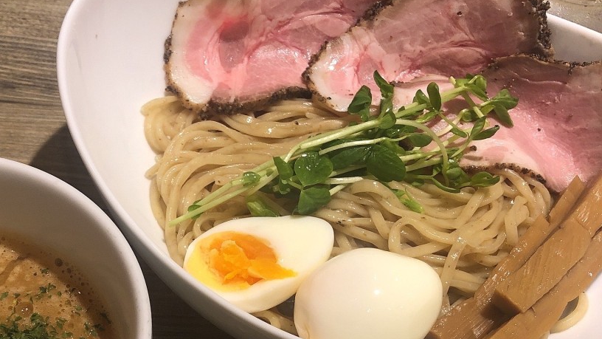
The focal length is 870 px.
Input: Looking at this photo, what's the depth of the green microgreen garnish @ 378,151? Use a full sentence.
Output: From where the picture was taken, the green microgreen garnish @ 378,151 is about 32.0 cm away.
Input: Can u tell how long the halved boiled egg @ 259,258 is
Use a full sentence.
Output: Tip to tip, the halved boiled egg @ 259,258 measures about 5.0 cm.
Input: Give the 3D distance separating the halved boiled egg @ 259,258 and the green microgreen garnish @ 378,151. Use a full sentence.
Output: The direct distance between the halved boiled egg @ 259,258 and the green microgreen garnish @ 378,151 works out to 6.3 cm.
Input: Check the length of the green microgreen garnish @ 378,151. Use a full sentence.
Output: The maximum extent of the green microgreen garnish @ 378,151 is roughly 13.5 cm.
